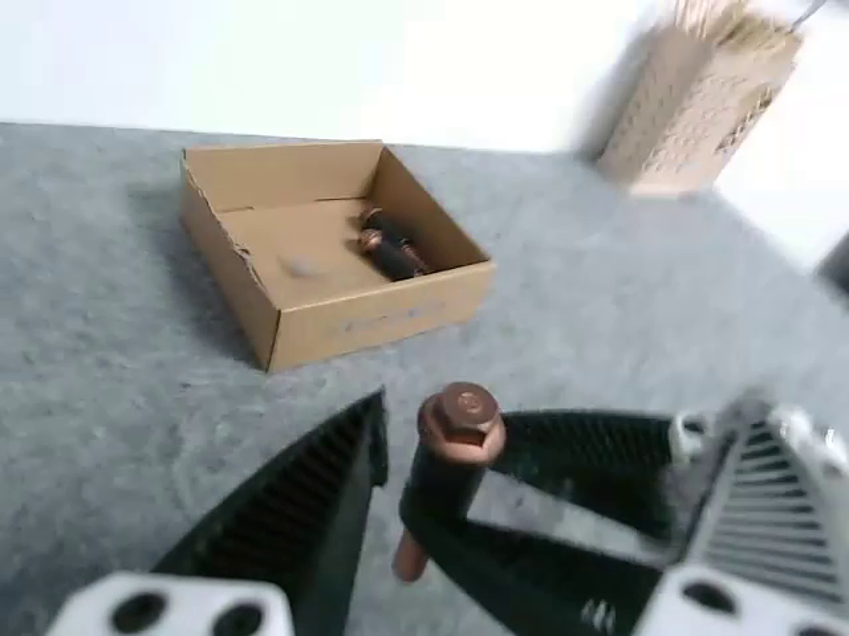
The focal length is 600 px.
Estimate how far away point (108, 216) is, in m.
0.384
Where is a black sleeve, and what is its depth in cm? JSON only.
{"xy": [438, 493], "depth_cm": 12.4}
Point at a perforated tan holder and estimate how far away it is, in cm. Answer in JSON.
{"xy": [698, 106], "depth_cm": 59.7}
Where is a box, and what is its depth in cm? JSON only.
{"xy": [377, 322], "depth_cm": 35.2}
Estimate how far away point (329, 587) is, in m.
0.090
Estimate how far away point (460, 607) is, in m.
0.272
